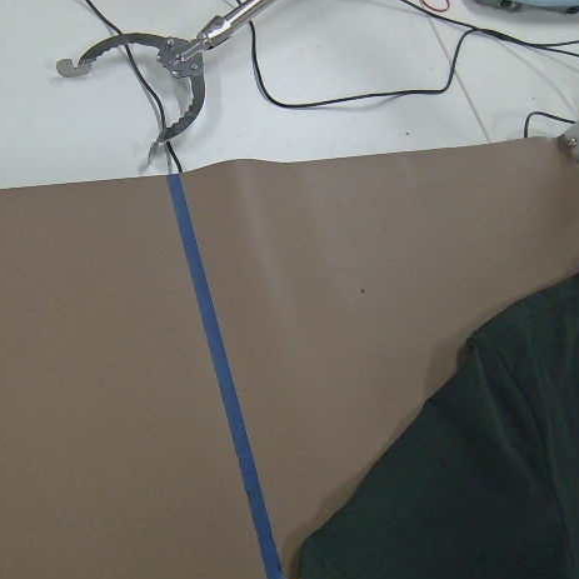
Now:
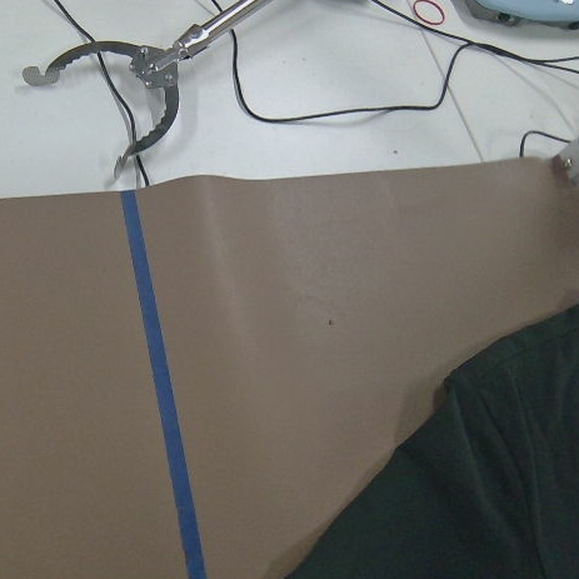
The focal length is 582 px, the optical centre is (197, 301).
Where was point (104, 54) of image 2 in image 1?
[131, 46]
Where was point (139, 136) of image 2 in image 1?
[169, 124]
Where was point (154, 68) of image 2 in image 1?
[180, 58]
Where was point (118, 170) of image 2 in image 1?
[151, 156]
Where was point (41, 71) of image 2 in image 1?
[74, 64]
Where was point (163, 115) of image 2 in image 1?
[190, 103]
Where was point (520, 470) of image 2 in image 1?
[537, 418]
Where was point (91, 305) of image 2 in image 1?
[149, 279]
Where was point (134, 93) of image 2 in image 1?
[161, 82]
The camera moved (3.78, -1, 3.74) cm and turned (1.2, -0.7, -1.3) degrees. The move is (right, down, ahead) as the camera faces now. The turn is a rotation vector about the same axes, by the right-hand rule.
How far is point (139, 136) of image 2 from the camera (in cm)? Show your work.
In image 1: (169, 124)
Lens distortion: small
Corrected for the turn = (169, 124) rotated by (-1.2, 0.7, 1.3) degrees = (180, 137)
Disparity in x = 180 − 139 = 41 px
Pixels from centre = 180 − 197 = -17 px
Depth = (focal length × move right − pixels from centre × move ahead) / disparity = (582 × 3.78 − (-17) × 3.74) / 41 = (2199.96 − (-63.58)) / 41 = 2263.54 / 41 = 55.2 cm
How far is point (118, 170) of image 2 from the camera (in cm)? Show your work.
In image 1: (151, 156)
Lens distortion: small
Corrected for the turn = (151, 156) rotated by (-1.2, 0.7, 1.3) degrees = (162, 168)
Disparity in x = 162 − 118 = 44 px
Pixels from centre = 162 − 197 = -35 px
Depth = (focal length × move right − pixels from centre × move ahead) / disparity = (582 × 3.78 − (-35) × 3.74) / 44 = (2199.96 − (-130.9)) / 44 = 2330.86 / 44 = 53.0 cm
